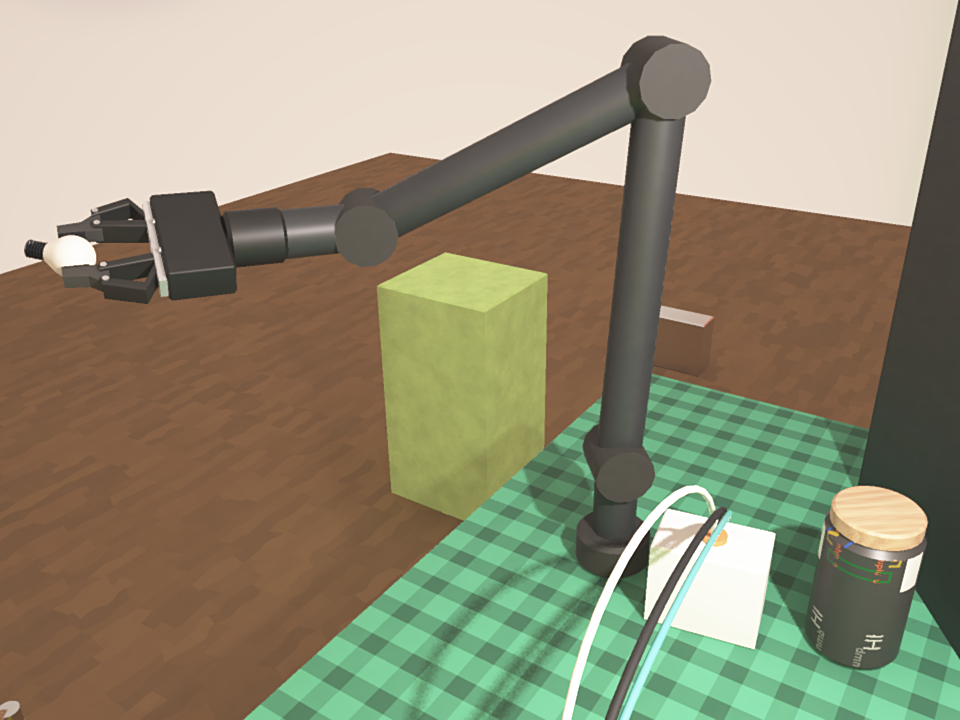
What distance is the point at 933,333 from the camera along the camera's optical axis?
0.748 meters

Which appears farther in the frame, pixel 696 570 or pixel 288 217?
pixel 288 217

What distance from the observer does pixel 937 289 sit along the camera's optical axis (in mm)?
741

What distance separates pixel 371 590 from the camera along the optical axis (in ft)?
7.239

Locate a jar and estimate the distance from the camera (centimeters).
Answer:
(865, 576), 65.8 centimeters

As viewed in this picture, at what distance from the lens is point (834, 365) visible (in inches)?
130.01

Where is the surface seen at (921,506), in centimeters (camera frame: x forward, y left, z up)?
(77.1, -38.9, -12.9)

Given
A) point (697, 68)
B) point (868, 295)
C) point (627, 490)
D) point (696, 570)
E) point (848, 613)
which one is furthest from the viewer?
point (868, 295)

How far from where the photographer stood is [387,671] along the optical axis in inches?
27.79

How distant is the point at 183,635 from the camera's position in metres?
2.074

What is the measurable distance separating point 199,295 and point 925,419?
616 mm

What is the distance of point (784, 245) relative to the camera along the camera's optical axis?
456.3cm

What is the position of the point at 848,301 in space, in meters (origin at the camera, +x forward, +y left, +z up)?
(3.866, -1.627, 0.258)

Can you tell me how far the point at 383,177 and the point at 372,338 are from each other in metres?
2.661

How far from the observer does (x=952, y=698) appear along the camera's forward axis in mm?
672

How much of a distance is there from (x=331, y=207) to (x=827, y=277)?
3859 mm

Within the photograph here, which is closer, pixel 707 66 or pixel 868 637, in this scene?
pixel 707 66

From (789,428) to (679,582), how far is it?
39.0 centimetres
